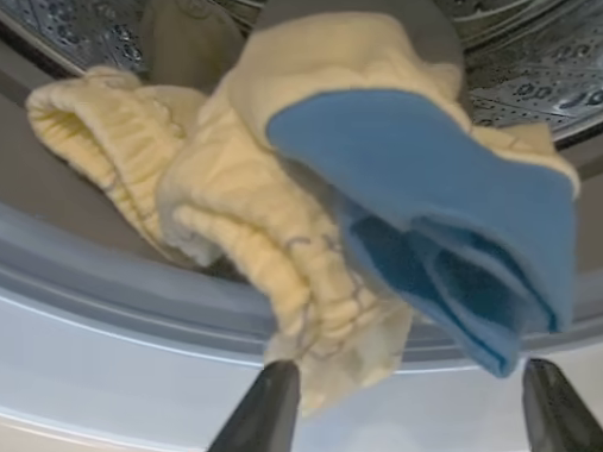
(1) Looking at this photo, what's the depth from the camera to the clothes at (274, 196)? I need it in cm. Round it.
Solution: As far as I can tell, the clothes at (274, 196) are 12cm from the camera.
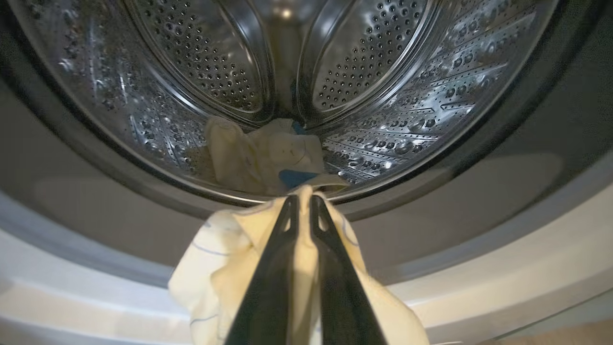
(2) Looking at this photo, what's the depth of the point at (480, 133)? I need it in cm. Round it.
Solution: As far as I can tell, the point at (480, 133) is 17cm from the camera.
